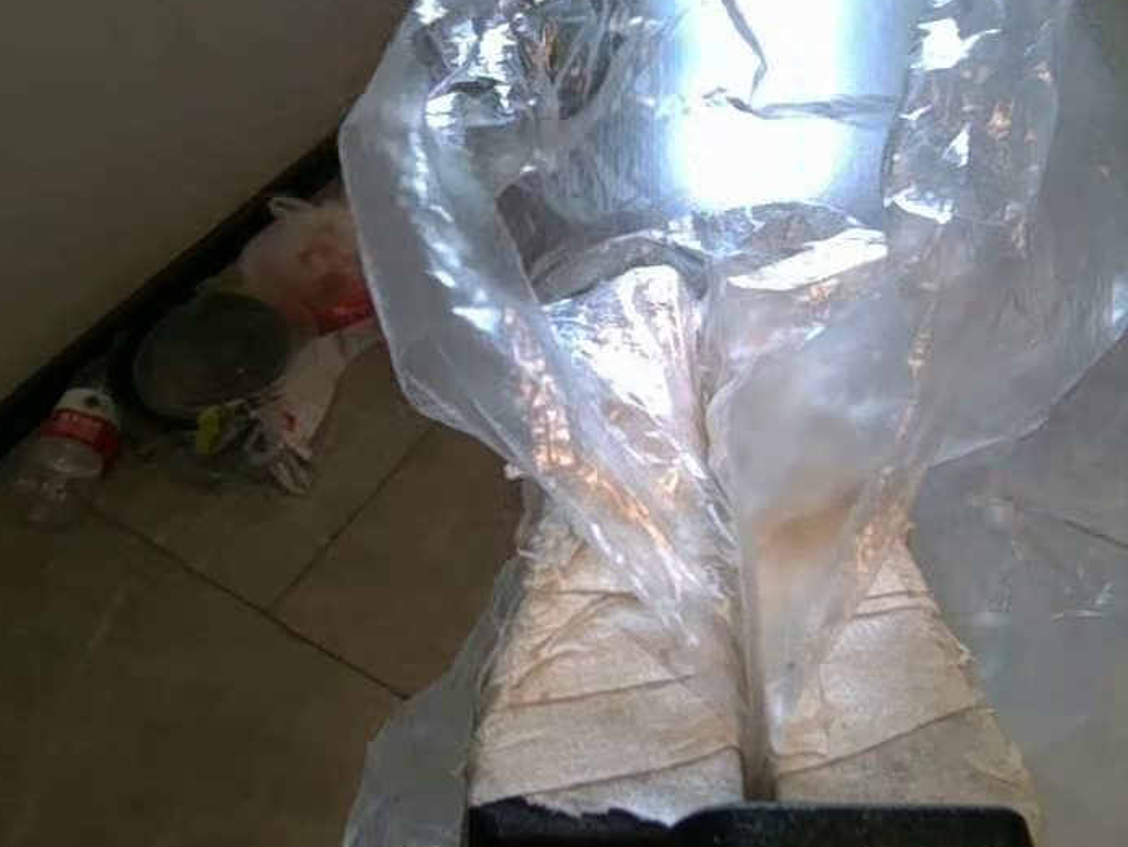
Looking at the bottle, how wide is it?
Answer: 3 inches.
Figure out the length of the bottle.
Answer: 6 inches.
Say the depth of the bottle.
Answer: 38 inches.
